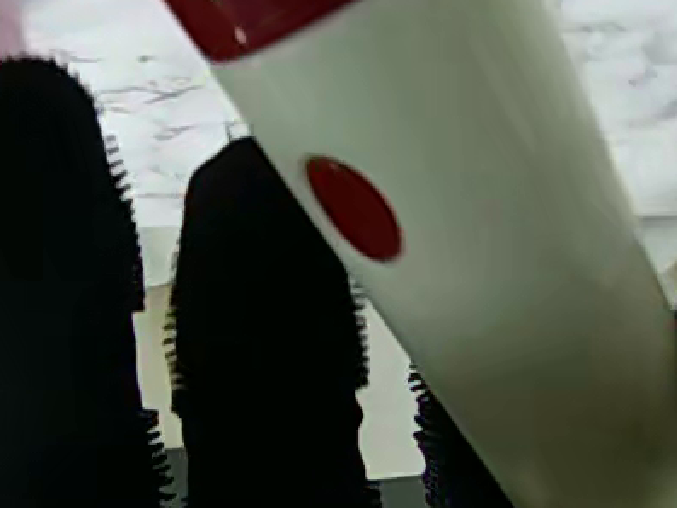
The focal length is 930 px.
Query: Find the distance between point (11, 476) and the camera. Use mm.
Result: I'd say 78 millimeters.
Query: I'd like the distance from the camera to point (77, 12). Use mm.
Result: The depth is 251 millimeters.
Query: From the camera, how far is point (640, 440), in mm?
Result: About 84 millimeters from the camera.
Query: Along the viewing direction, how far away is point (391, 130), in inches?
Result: The camera is 2.7 inches from point (391, 130).
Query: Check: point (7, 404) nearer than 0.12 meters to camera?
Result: yep
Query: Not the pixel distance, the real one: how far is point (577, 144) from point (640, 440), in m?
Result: roughly 0.028 meters
